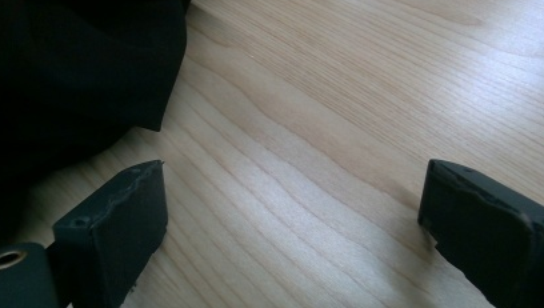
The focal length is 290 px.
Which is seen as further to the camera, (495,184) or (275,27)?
(275,27)

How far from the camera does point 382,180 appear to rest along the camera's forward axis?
107 millimetres

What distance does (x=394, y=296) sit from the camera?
0.289 ft

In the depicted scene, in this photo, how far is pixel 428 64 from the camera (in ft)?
0.443

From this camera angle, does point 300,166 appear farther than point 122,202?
Yes

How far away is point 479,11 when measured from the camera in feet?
0.503

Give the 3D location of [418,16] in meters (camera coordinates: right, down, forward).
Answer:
(0.076, -0.071, 0.151)

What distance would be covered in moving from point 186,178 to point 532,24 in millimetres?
184

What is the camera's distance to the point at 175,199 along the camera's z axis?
0.337 ft

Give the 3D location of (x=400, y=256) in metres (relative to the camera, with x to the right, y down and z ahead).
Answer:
(0.042, 0.033, 0.094)

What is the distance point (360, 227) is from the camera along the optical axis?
0.098m

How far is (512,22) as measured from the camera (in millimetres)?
149

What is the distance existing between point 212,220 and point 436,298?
7.5 centimetres

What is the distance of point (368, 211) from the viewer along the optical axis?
0.101m

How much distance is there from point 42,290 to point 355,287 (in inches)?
3.12

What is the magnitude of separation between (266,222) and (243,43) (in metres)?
0.088

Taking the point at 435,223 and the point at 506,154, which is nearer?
the point at 435,223
